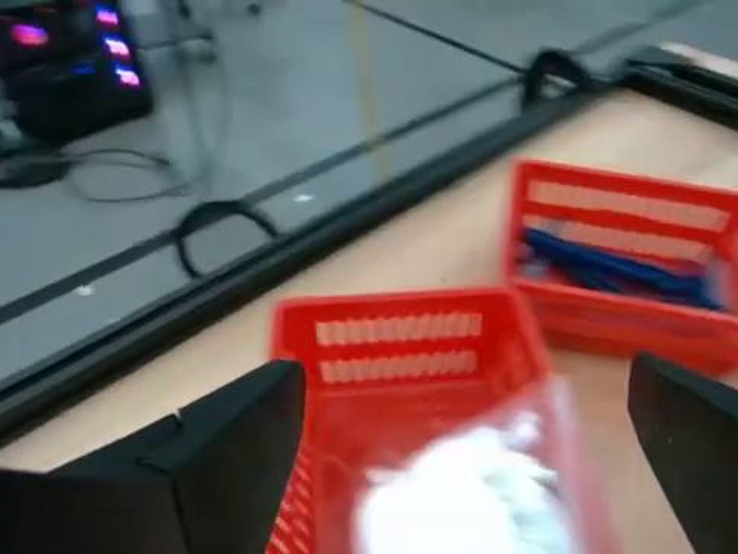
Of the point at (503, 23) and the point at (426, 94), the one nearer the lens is the point at (426, 94).
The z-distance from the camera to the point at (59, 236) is 1.83 metres.
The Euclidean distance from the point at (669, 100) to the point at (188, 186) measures 1.85 metres.
